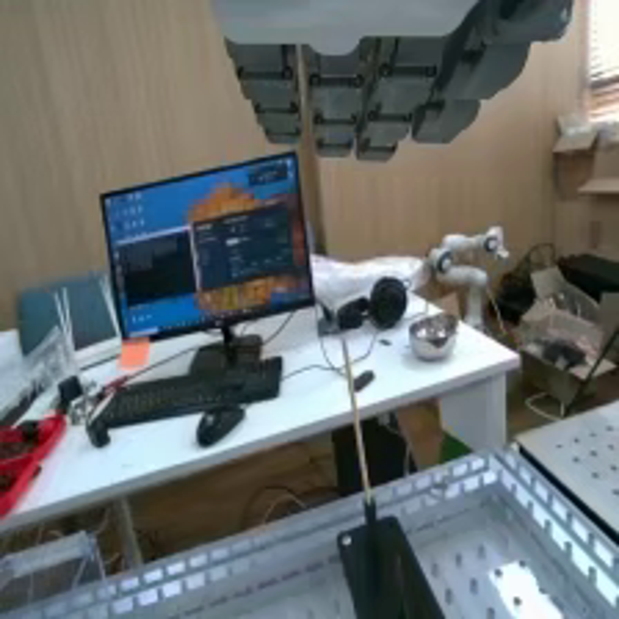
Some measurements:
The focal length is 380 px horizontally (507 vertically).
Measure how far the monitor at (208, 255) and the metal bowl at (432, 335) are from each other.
About 0.61 metres
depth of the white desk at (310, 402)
About 0.82 metres
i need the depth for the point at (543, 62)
About 2.83 metres
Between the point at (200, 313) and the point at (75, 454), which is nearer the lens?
The point at (75, 454)
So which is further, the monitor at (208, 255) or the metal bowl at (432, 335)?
The monitor
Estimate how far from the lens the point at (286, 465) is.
About 2.00 metres
